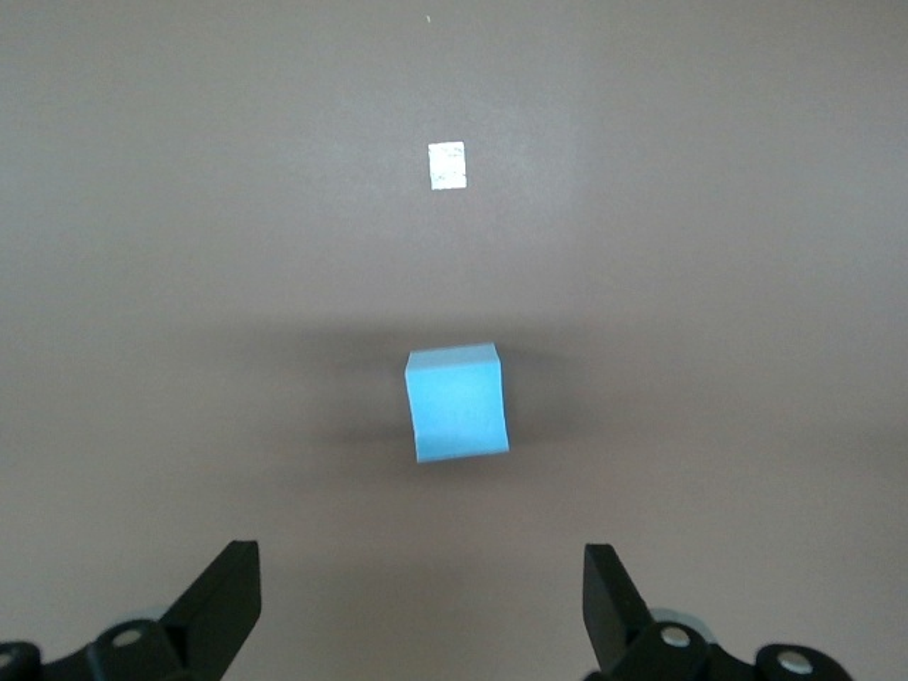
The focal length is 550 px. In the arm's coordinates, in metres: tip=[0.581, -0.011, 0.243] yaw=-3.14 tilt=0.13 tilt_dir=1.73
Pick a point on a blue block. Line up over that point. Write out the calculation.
Blue block: at (451, 382)
Going straight down, the gripper lands at: (435, 380)
Error right in the picture: about 0.011 m
Error up in the picture: about -0.002 m
Picture right, in the arm's axes = (cos(yaw), sin(yaw)) = (cos(-3.14), sin(-3.14)) = (-1.000, -0.002)
Picture up, in the arm's axes = (-sin(yaw), cos(yaw)) = (0.002, -1.000)
Move = error right * picture right + error up * picture up = 0.011 * (-1.000, -0.002) + (-0.002) * (0.002, -1.000) = (-0.011, 0.002) m
New position = tip + move = (0.581, -0.011) + (-0.011, 0.002) = (0.570, -0.009) m
Length of the move = sqrt((-0.011)^2 + 0.002^2) = 0.011 m
Already lined up (within 0.02 m)? 0.011 < 0.02, so yes
